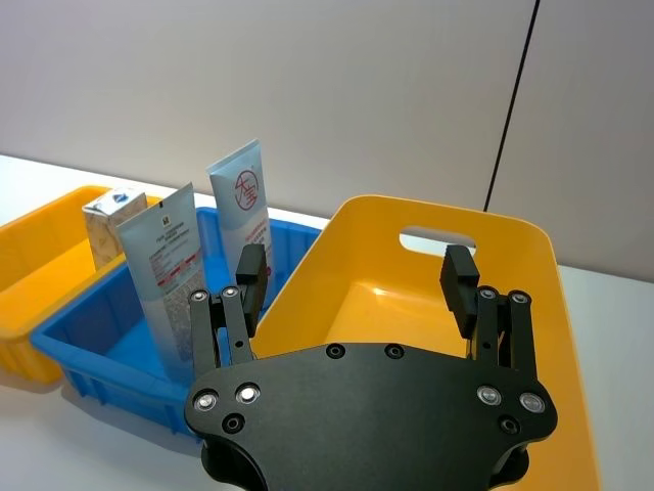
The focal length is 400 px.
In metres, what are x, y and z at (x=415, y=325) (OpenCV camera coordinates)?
(0.094, 0.089, 0.434)

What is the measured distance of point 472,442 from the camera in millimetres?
106

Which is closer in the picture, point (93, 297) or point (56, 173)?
point (93, 297)

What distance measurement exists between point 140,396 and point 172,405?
1.00 inches

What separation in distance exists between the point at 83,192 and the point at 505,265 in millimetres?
544

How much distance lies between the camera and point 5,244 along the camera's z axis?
18.27 inches

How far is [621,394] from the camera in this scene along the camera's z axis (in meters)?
0.377

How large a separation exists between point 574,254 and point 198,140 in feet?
1.813

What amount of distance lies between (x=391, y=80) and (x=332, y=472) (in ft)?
1.499

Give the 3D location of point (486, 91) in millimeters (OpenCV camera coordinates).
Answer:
(177, -171, 447)

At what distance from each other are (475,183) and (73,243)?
0.542 meters

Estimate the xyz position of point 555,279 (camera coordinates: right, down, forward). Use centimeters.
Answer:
(17.9, 2.9, 31.4)

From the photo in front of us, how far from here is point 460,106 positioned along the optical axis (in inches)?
18.31

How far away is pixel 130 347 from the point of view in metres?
0.406

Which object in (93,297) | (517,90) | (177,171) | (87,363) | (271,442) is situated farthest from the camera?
(177,171)

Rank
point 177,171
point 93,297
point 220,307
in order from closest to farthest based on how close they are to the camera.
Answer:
point 220,307, point 93,297, point 177,171

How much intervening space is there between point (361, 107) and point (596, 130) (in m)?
0.264

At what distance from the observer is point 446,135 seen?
486 millimetres

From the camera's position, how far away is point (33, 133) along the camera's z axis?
737mm

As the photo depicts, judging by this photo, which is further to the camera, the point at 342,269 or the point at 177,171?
the point at 177,171

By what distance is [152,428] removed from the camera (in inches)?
13.17

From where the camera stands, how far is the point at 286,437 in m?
0.108

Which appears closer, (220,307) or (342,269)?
(220,307)
